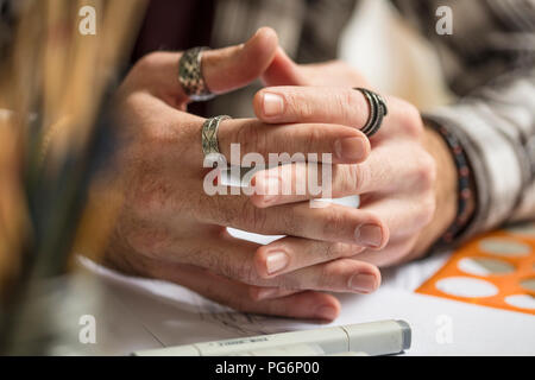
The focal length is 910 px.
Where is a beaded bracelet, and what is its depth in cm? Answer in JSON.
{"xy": [461, 183], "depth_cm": 50.6}
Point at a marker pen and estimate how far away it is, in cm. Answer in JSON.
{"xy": [303, 341], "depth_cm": 36.4}
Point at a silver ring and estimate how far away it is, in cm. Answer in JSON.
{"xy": [194, 75], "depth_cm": 44.6}
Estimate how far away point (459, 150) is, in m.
0.514
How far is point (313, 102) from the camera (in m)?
0.402
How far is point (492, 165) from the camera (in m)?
0.520
